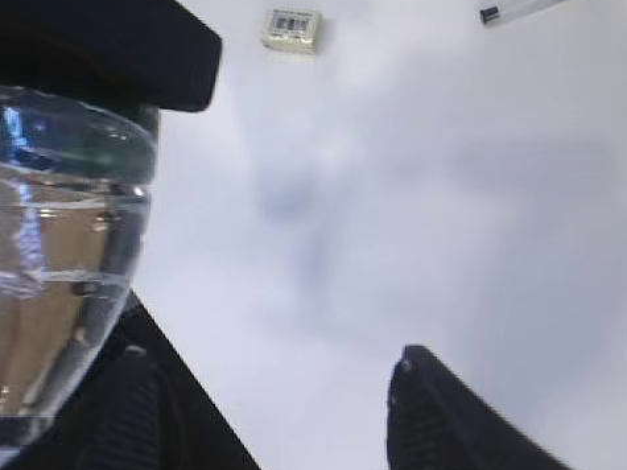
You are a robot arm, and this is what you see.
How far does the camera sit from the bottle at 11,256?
Around 5.0 inches.

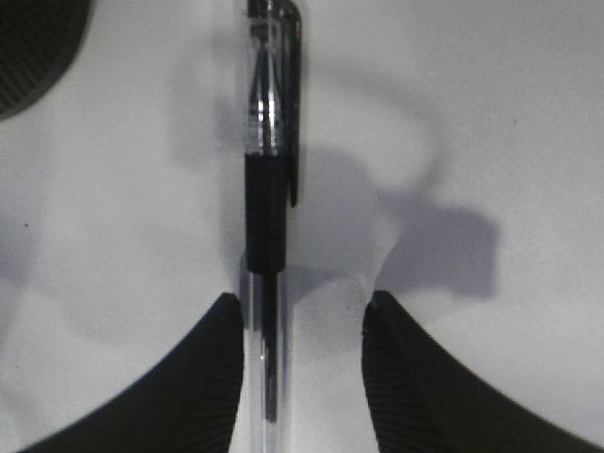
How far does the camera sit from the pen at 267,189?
Around 4.4 inches.

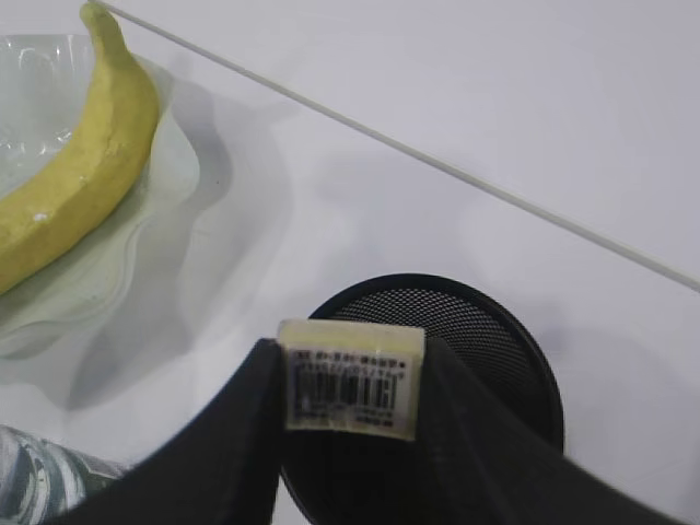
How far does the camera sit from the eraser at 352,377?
Around 4.4 inches.

